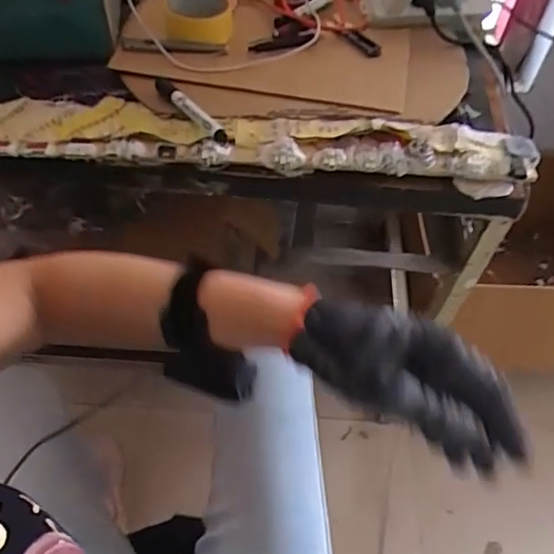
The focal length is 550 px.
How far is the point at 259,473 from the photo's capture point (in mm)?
522

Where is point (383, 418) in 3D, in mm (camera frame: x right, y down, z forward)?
(244, 326, 1267)

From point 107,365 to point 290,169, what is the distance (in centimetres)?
62.5

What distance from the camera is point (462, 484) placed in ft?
3.89

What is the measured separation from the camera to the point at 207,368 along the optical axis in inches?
15.60

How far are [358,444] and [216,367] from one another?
93.3 centimetres

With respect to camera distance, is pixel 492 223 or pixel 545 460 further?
pixel 545 460

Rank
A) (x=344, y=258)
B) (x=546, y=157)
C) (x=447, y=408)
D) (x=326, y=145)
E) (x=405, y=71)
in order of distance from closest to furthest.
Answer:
(x=447, y=408), (x=326, y=145), (x=405, y=71), (x=344, y=258), (x=546, y=157)

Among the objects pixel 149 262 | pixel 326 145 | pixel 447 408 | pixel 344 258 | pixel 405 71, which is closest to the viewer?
pixel 447 408

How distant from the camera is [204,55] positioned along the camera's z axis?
2.357 ft

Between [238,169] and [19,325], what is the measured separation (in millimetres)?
328

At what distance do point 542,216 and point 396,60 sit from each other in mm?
966

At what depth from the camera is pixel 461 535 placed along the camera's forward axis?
1.16 meters

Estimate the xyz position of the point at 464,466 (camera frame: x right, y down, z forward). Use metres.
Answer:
(0.118, 0.119, 0.347)

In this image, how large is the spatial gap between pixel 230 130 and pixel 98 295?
0.31 metres

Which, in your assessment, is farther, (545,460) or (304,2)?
(545,460)

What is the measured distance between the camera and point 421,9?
77.7 cm

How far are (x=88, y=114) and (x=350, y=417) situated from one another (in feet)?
2.91

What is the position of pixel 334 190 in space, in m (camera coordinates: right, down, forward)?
(0.069, -0.103, 0.656)

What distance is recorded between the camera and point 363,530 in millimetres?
1177

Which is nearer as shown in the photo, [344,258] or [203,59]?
[203,59]

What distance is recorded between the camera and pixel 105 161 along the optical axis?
625mm

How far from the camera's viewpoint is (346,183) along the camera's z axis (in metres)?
0.65
